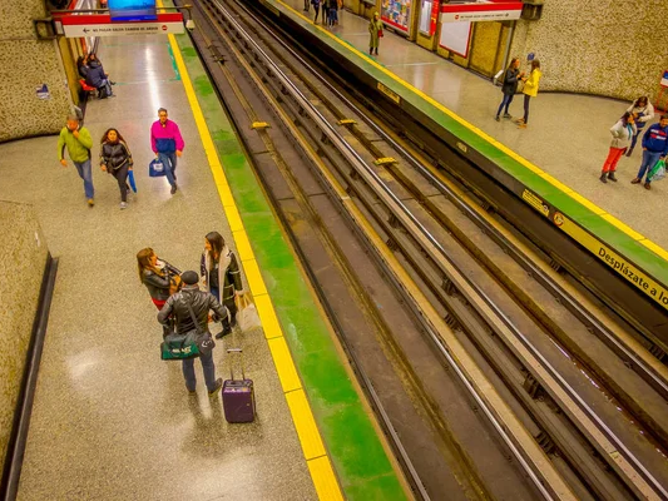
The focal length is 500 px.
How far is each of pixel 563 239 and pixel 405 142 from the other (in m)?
4.86

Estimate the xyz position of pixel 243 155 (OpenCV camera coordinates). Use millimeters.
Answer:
(-1732, -1818, 9656)

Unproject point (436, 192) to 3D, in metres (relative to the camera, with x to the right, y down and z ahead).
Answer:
(1.88, -1.07, 9.17)

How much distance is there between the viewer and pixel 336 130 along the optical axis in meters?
11.3

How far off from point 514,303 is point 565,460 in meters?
2.30

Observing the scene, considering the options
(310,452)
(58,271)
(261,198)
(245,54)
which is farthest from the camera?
(245,54)

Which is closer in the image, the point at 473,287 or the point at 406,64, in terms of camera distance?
the point at 473,287

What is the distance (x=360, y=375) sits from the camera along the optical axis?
16.8ft

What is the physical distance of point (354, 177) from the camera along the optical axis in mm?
9489

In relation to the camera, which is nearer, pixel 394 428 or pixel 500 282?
pixel 394 428

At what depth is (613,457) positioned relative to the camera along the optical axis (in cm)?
464

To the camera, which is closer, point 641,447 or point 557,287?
point 641,447

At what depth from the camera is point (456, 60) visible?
14835 mm

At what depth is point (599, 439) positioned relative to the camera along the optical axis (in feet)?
15.9

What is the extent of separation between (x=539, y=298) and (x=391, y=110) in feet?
24.1

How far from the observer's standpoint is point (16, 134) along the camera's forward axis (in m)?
9.99

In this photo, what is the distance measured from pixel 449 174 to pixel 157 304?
6.65 metres

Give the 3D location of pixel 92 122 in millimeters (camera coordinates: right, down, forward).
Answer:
(-5234, -2780, 10906)

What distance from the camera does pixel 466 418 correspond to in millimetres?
5113

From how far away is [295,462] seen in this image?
4.23 meters

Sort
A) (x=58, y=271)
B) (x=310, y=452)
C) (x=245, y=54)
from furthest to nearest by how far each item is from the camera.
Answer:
(x=245, y=54) > (x=58, y=271) > (x=310, y=452)

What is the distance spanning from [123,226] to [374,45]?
10383 millimetres

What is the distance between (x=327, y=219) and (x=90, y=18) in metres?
5.60
